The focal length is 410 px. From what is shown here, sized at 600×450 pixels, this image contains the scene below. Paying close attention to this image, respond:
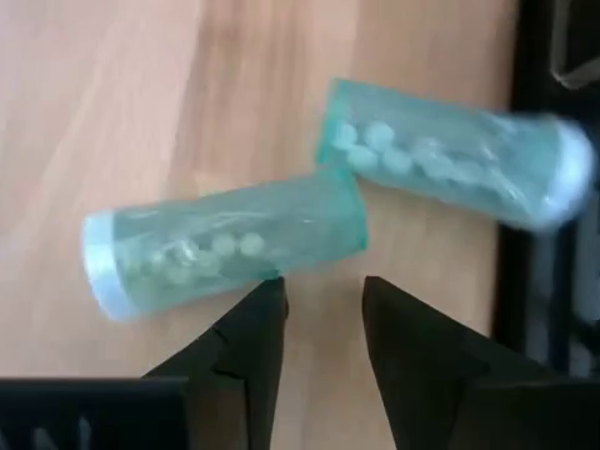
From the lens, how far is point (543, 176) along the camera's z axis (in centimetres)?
9.3

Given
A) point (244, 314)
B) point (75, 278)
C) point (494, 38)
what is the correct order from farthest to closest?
point (494, 38)
point (75, 278)
point (244, 314)

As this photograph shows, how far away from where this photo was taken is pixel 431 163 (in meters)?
0.098

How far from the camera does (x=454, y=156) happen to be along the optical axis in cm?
9.7

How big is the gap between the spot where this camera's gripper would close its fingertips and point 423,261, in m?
0.030

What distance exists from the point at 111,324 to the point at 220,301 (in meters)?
0.029

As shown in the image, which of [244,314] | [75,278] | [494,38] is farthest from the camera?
[494,38]

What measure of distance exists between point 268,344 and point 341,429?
0.037 metres

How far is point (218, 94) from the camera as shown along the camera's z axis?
113 millimetres

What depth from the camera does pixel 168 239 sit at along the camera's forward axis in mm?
93

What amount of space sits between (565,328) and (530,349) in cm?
1.0

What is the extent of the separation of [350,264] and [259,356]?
0.041m

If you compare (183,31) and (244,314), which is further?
(183,31)

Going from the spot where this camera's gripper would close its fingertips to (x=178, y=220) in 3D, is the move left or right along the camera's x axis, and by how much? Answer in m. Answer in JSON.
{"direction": "left", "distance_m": 0.034}

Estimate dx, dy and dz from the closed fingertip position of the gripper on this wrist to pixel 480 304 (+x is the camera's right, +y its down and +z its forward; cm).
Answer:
(4.4, 0.1, 0.2)

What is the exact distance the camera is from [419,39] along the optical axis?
12.1 cm

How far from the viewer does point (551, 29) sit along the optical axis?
112mm

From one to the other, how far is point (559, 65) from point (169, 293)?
0.117m

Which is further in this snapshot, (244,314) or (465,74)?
(465,74)

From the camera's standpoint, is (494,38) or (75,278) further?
(494,38)

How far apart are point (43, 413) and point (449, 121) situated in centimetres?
9.7

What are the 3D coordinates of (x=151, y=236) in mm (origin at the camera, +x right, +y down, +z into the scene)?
(-35, 3, 93)

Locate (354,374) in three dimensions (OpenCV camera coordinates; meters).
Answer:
(0.014, 0.039, 0.106)

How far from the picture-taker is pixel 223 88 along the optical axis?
0.373ft

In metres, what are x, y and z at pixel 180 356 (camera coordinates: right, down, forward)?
(-0.019, 0.021, 0.064)

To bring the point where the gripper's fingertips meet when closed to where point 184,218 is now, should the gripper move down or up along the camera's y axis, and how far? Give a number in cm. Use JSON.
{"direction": "up", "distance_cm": 2.2}

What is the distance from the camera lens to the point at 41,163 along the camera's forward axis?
106 millimetres
